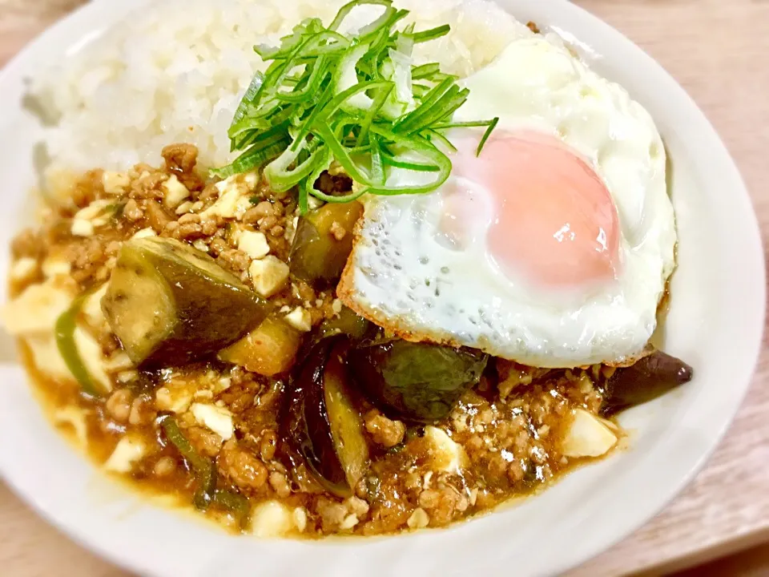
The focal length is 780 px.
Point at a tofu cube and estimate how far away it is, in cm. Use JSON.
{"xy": [587, 436], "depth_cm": 23.7}
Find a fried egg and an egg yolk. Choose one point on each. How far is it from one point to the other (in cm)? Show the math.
Fried egg: at (528, 224), depth: about 22.7 cm
Egg yolk: at (545, 210), depth: about 22.8 cm
Gap across the image: about 0.7 cm
Depth gap = 22.8 - 22.7 = 0.1 cm
Straight-line distance = sqrt(gap across the image^2 + depth gap^2) = sqrt(0.7^2 + 0.1^2) = 0.7 cm
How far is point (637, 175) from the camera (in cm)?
24.9
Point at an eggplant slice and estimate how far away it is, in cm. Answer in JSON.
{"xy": [175, 303], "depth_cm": 21.7}
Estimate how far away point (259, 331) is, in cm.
23.1
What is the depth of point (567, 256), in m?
0.226
